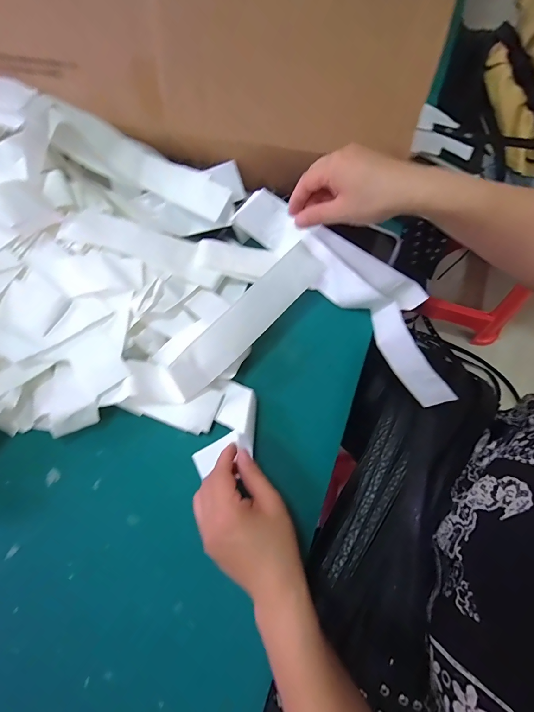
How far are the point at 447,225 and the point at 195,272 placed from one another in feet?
0.87

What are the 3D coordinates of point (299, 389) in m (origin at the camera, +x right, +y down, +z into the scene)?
(0.036, 0.037, 0.409)

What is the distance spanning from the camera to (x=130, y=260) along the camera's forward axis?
40.4cm

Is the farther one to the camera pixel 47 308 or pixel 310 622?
pixel 47 308

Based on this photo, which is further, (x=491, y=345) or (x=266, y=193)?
(x=491, y=345)

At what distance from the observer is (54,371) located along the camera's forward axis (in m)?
0.39

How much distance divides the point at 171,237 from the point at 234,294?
107 millimetres

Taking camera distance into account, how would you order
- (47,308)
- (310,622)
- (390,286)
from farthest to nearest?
(390,286)
(47,308)
(310,622)

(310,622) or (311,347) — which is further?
(311,347)

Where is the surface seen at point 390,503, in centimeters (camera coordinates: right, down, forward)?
(14.9, 17.7, 43.5)

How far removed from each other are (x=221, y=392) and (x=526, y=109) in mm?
760

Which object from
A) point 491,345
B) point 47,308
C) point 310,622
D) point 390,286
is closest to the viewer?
point 310,622

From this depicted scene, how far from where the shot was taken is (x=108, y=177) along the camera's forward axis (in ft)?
1.49

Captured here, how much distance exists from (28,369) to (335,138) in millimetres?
409

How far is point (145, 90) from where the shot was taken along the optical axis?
1.315 ft

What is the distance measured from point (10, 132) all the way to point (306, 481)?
499 mm

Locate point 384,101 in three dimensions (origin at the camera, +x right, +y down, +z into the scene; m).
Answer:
(0.120, -0.258, 0.367)

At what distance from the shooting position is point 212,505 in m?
0.30

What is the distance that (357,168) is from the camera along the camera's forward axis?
329 mm

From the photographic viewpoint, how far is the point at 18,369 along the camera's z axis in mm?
374

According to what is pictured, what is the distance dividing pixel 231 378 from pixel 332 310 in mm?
151

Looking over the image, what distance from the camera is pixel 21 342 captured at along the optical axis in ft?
1.23

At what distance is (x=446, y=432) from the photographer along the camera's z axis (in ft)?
1.40
